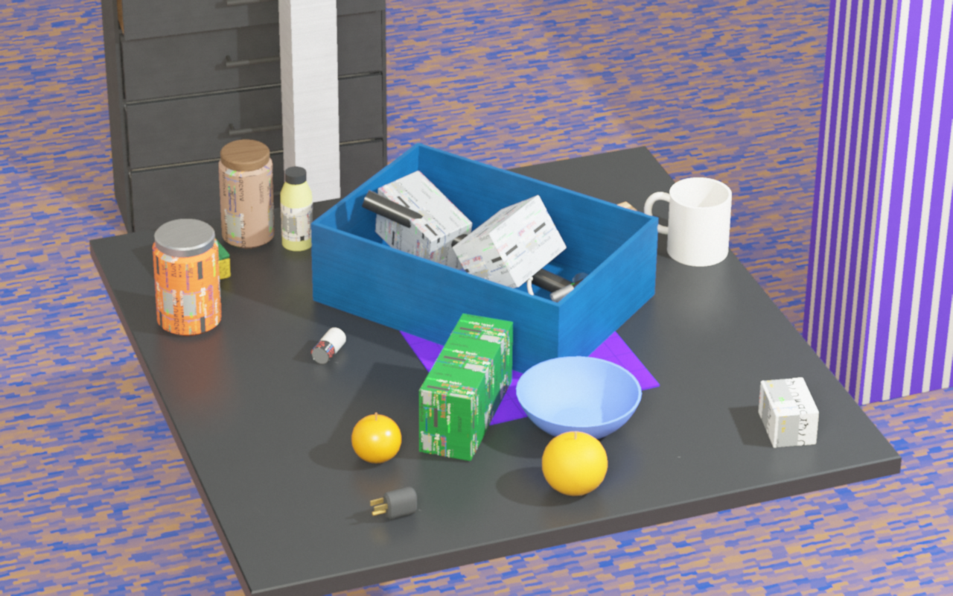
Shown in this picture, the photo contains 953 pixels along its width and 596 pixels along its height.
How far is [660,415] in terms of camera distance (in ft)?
11.655

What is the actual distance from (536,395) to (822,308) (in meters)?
1.584

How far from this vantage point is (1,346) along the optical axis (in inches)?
200.58

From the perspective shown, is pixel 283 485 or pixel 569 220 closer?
pixel 283 485

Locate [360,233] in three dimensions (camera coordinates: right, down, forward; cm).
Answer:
(-15.7, -8.8, 381.8)

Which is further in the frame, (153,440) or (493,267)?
(153,440)

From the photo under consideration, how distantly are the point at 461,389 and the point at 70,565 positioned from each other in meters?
1.333

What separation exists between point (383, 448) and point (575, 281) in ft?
1.498

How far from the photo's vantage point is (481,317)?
11.700 feet

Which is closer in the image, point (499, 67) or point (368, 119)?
point (368, 119)

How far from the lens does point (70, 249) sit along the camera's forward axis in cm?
538.1

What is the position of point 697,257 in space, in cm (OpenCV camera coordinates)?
(30.4, -5.6, 385.0)

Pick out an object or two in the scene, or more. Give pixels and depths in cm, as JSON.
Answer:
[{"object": "box", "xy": [788, 412], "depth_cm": 347.5}]

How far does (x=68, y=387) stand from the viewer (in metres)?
4.987

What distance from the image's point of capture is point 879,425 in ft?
16.100

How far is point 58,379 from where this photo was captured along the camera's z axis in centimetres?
500.6

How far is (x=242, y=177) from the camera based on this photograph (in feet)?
12.531

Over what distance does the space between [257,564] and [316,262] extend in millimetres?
575
